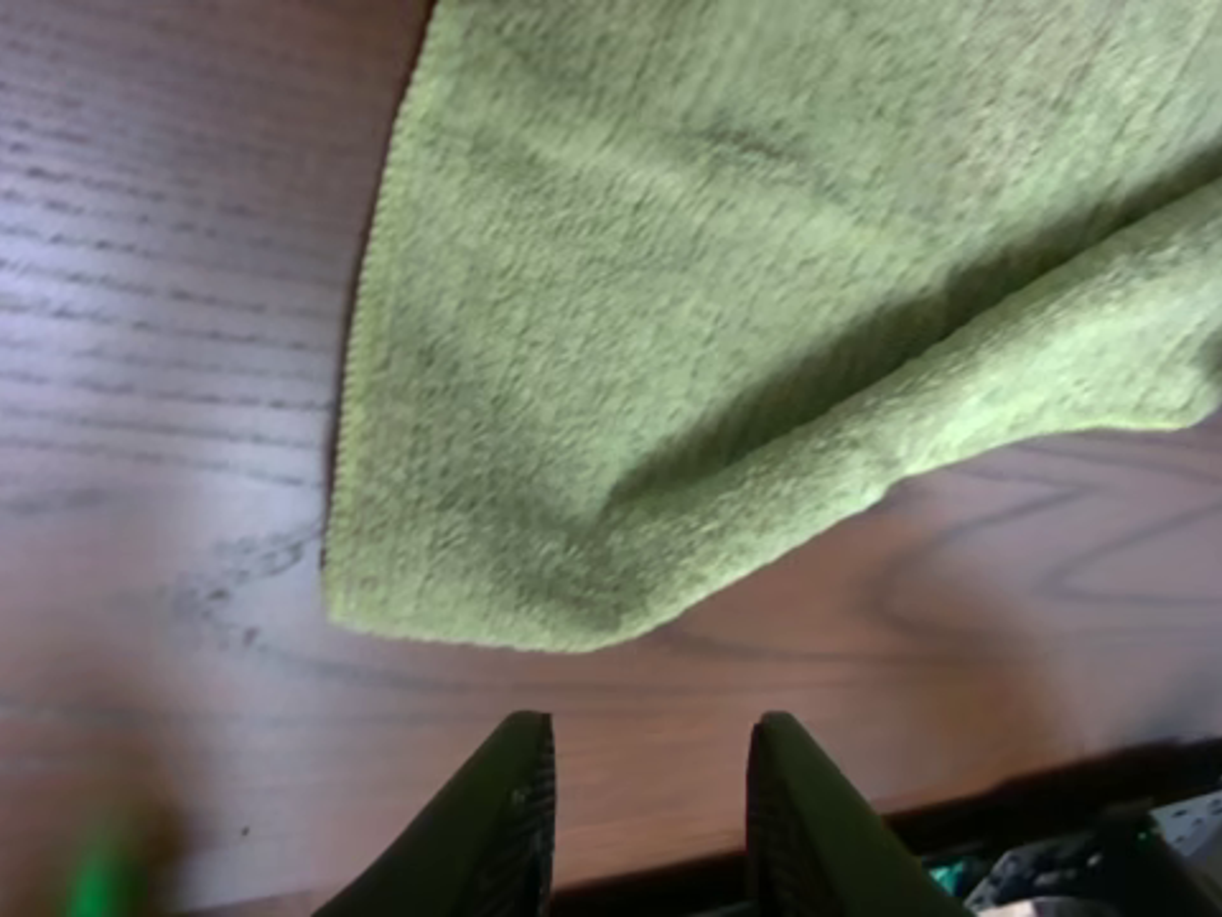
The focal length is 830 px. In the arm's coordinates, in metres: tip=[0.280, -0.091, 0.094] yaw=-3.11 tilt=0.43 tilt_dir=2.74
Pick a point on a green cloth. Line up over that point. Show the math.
Green cloth: at (803, 243)
Where the gripper would land: (447, 340)
Offset right in the image ≈ 0.084 m
Offset up in the image ≈ 0.010 m
Image right, in the arm's axes = (cos(yaw), sin(yaw)) = (cos(-3.11), sin(-3.11)) = (-1.000, -0.032)
Image up, in the arm's axes = (-sin(yaw), cos(yaw)) = (0.032, -1.000)
Move = offset right × image right + offset up × image up = 0.084 × (-1.000, -0.032) + 0.010 × (0.032, -1.000) = (-0.084, -0.013) m
New position = tip + move = (0.280, -0.091) + (-0.084, -0.013) = (0.196, -0.104) m
Length of the move = √((-0.084)² + (-0.013)²) = 0.085 m
Already lined up (within 0.02 m)? 0.085 ≥ 0.02, so no
